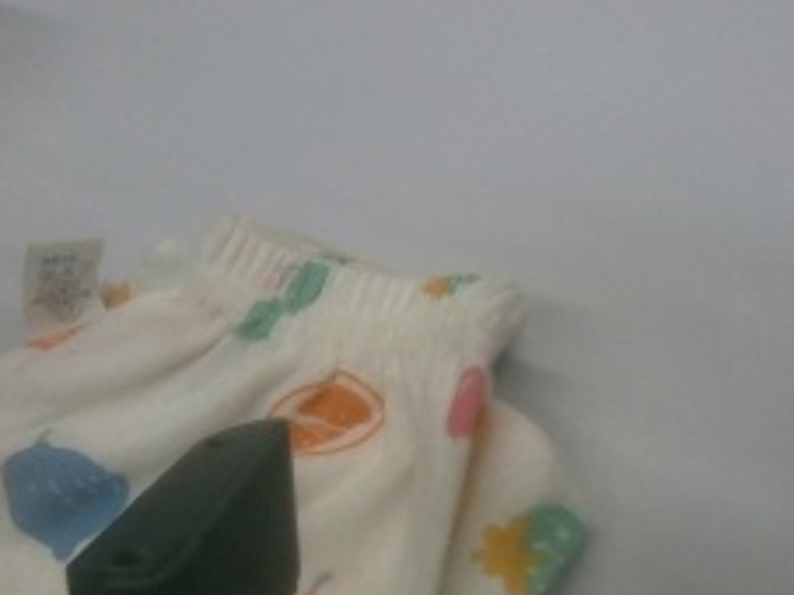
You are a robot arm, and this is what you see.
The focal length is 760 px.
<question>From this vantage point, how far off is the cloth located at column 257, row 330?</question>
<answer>It's about 17.7cm away.</answer>
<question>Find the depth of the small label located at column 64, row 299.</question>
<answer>Its depth is about 19.4cm.</answer>
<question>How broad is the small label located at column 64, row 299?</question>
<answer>Somewhere near 1.8cm.</answer>
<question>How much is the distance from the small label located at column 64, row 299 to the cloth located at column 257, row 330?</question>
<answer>The distance is about 5.9cm.</answer>
